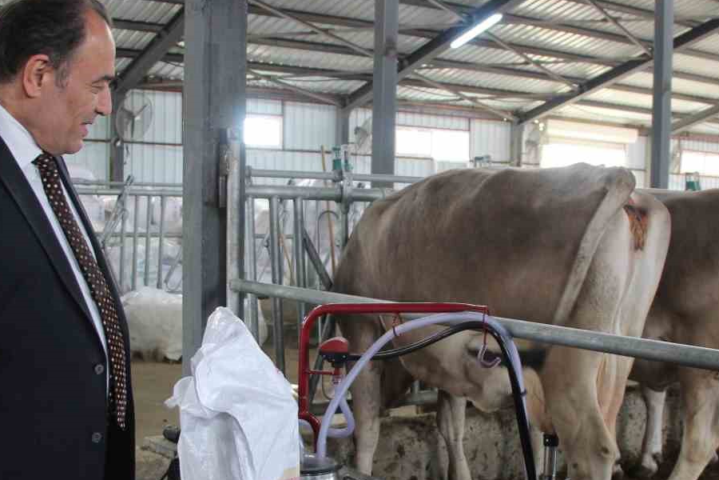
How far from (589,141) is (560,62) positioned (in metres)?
4.88

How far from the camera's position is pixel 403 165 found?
2404cm

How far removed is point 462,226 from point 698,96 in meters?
23.8

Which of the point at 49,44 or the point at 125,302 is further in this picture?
the point at 125,302

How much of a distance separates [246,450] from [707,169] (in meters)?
30.3

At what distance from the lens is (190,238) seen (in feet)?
12.6

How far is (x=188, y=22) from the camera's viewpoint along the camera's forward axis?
3850 mm

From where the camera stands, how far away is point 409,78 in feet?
73.2

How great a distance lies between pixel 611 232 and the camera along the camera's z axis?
3.57 meters

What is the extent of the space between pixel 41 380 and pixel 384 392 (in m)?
3.16

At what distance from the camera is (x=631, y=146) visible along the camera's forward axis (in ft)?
92.0

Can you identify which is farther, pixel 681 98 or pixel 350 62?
pixel 681 98

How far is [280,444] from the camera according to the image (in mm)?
2112

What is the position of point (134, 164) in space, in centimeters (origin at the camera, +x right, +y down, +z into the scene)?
(-541, -180, 2069)

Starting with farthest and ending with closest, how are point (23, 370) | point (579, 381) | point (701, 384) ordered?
point (701, 384) → point (579, 381) → point (23, 370)

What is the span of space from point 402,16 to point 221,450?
1733cm

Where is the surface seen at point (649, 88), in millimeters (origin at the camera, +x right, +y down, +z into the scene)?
(8260, -4303, 23804)

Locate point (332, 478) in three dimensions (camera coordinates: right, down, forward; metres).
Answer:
(-0.08, 0.71, 2.45)

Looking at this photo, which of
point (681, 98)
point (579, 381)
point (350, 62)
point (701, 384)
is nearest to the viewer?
point (579, 381)

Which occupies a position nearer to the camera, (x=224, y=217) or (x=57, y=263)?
(x=57, y=263)

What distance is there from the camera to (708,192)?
456cm

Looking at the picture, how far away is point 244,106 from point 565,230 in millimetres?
1536

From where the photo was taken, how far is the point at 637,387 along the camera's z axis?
572cm
